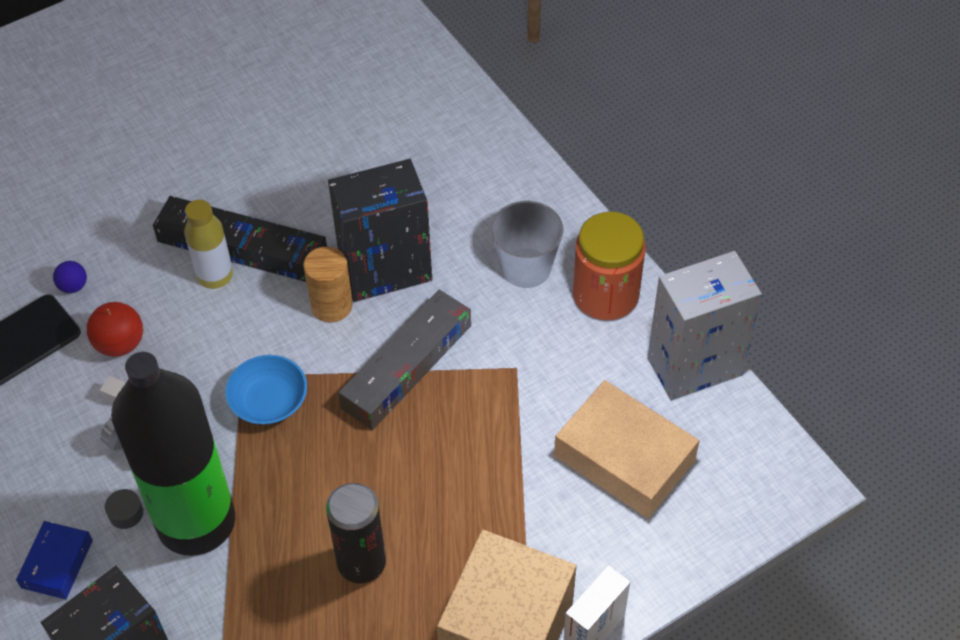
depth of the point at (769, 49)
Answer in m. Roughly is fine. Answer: 3.3
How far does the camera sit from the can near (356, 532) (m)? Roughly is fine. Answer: 1.5
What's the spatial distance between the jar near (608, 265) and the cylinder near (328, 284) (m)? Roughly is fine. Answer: 0.3
